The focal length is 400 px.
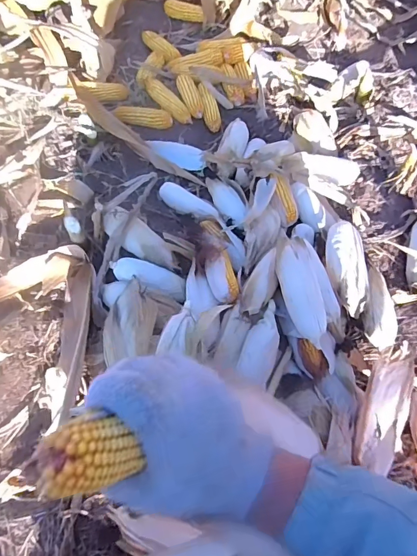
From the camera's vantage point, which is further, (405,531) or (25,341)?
(25,341)

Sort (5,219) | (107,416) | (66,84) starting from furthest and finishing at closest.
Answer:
(66,84)
(5,219)
(107,416)

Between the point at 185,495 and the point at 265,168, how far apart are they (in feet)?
2.71

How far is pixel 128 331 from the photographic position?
738 millimetres

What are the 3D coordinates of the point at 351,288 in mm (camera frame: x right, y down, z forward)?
(293, 21, 822)

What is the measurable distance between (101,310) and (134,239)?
17.2cm

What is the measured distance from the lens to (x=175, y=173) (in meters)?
1.06

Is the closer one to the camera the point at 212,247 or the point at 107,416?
the point at 107,416

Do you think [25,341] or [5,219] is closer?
[25,341]

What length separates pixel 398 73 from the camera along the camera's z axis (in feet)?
4.21

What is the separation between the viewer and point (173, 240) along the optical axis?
894mm

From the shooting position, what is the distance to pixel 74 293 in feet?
2.71

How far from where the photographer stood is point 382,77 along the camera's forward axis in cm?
128.1

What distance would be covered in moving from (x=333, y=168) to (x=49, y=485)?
0.98 m

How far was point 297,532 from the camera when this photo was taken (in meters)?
0.29

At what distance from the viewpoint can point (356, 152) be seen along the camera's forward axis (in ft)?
3.69

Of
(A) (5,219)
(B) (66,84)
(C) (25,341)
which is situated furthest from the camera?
(B) (66,84)

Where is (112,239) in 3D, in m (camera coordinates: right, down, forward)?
(-0.213, -0.086, 0.890)

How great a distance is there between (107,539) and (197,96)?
43.55 inches

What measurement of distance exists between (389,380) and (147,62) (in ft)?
3.65

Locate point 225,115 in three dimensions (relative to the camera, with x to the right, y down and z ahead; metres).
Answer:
(0.053, -0.499, 1.223)

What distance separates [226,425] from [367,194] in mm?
893

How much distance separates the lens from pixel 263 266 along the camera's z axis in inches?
32.79
